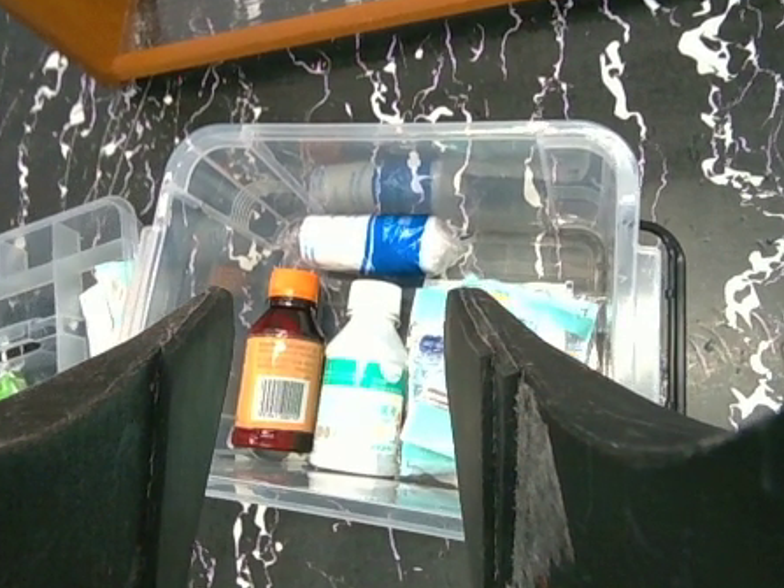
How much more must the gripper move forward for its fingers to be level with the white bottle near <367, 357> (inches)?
3.6 in.
